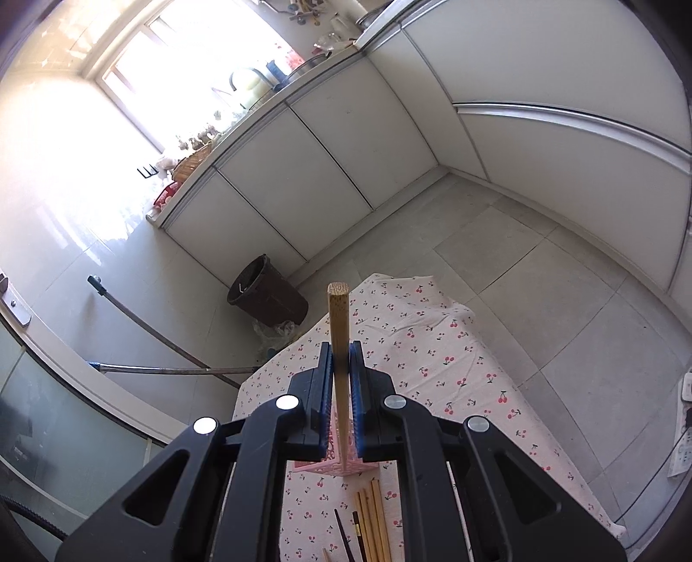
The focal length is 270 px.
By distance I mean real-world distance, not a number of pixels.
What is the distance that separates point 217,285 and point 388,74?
48.27 inches

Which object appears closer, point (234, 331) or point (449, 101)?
point (449, 101)

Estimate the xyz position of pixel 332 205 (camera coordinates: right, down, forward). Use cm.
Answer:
(-3.8, -35.9, 116.2)

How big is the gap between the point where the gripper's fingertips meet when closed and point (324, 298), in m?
1.041

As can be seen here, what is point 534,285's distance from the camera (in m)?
0.577

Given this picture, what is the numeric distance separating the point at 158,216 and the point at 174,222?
0.350 ft

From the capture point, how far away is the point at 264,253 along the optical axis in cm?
122.2

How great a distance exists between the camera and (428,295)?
51.6 centimetres

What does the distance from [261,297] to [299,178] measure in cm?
52.1

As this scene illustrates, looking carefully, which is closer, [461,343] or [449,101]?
[461,343]

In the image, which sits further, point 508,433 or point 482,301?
point 482,301

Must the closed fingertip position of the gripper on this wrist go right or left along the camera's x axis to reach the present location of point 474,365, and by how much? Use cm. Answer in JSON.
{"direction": "right", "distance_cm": 18.5}

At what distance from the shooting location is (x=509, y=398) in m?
0.266

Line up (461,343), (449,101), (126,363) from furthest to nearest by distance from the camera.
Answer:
(449,101)
(126,363)
(461,343)

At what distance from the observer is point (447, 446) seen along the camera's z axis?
0.060 meters

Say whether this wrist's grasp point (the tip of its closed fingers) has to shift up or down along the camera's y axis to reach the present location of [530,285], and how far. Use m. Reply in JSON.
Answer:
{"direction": "up", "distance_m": 0.038}

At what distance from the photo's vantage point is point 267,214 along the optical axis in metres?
1.120

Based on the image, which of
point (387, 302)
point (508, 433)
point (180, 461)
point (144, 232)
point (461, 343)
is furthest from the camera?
point (144, 232)

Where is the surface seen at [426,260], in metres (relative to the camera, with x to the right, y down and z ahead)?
(0.304, -0.091, 0.915)

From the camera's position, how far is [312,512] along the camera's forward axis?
30.6 cm

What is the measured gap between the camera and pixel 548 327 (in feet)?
1.604

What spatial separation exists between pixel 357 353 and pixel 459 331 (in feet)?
1.077

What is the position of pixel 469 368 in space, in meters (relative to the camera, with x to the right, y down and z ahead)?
(0.180, 0.115, 0.331)

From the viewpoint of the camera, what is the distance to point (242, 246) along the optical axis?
3.868ft

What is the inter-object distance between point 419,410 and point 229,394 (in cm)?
97.2

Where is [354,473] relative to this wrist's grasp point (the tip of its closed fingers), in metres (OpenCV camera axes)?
(0.018, 0.242, 0.196)

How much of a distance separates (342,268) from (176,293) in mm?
743
